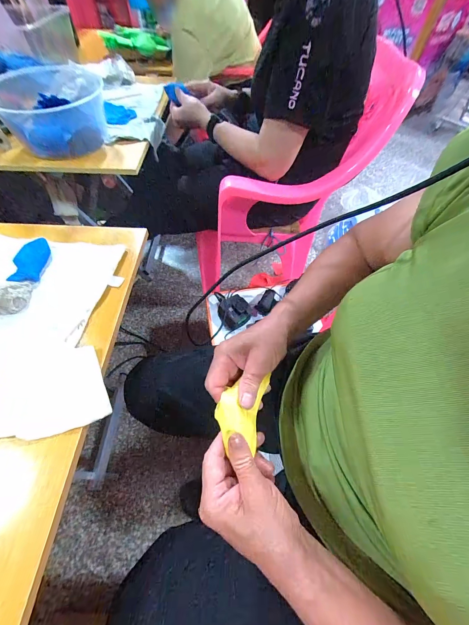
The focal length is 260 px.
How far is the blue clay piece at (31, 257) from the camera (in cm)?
44.8
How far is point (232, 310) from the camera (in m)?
0.714
